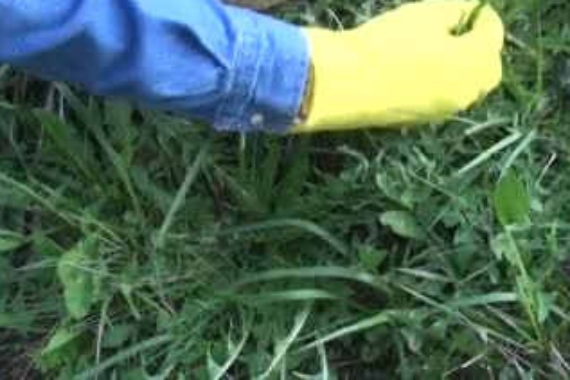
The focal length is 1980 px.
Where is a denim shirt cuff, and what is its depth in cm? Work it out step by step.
Location: (265, 76)
Edges: (256, 130), (274, 18)
Apparent size = √((274 - 256)² + (130 - 18)²) = 113 px
Physical size ≈ 10.5 cm
Distance from the camera = focal length × physical size / apparent size = 1980 × 10.5 / 113 = 184.0 cm
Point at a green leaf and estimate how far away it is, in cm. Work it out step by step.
Location: (78, 280)
Edges: (76, 245), (80, 319)
Apparent size = √((80 - 76)² + (319 - 245)²) = 74 px
Physical size ≈ 7.0 cm
Distance from the camera = focal length × physical size / apparent size = 1980 × 7.0 / 74 = 187.3 cm
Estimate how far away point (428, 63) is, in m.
1.902
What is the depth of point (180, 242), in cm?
193.7
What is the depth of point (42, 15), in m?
1.666
